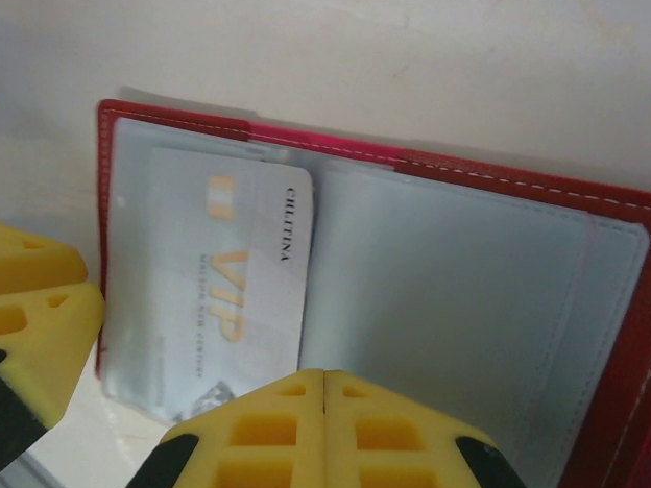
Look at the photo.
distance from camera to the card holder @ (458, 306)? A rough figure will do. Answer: 9 cm
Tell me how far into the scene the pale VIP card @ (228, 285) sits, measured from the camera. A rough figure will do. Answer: 11 cm
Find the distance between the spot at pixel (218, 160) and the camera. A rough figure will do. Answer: 11 cm
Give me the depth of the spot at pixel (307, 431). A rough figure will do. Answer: 7 cm
